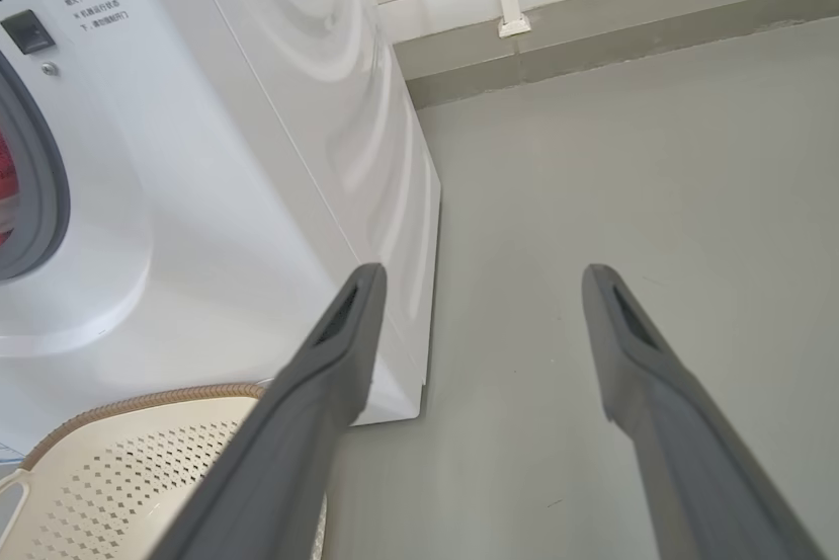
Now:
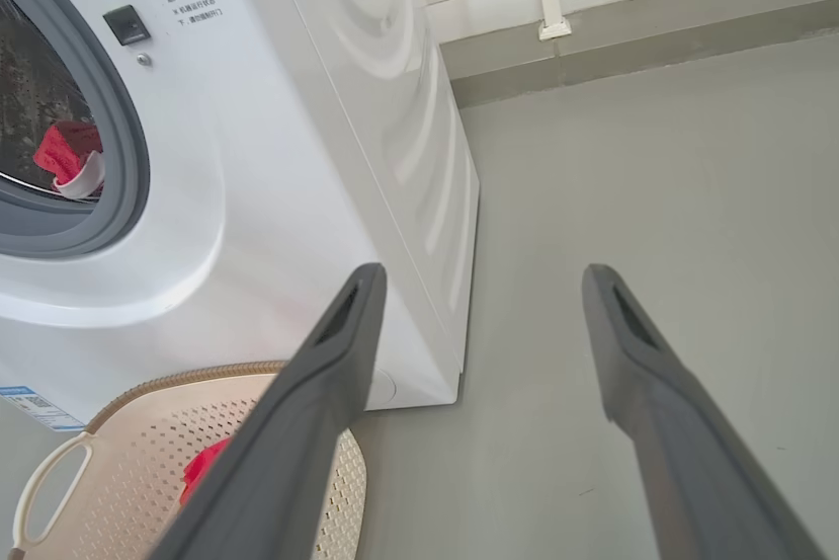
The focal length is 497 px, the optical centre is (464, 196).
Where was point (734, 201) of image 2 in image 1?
[695, 196]
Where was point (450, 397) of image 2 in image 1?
[413, 411]
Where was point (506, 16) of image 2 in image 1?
[465, 14]
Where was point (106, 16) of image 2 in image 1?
[4, 23]
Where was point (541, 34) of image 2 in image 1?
[501, 32]
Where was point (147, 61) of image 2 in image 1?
[53, 70]
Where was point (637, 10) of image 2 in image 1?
[596, 6]
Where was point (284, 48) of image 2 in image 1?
[204, 53]
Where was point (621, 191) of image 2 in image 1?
[584, 190]
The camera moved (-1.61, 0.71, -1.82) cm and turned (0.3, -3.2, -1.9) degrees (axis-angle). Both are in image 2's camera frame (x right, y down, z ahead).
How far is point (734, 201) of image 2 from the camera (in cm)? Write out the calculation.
Same point in image 1: (695, 196)
Lens distortion: small
With the camera's turn undone = (695, 196) rotated by (-0.3, 3.2, 1.9) degrees = (730, 207)
Parallax in y = 207 − 201 = 6 px, too small to triangulate
Depth ≈ 60.7 cm
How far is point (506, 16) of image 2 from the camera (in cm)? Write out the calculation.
Same point in image 1: (465, 14)
Lens distortion: small
With the camera's turn undone = (465, 14) rotated by (-0.3, 3.2, 1.9) degrees = (499, 17)
Parallax in x = 499 − 506 = -7 px, too small to triangulate
Depth ≈ 104.7 cm
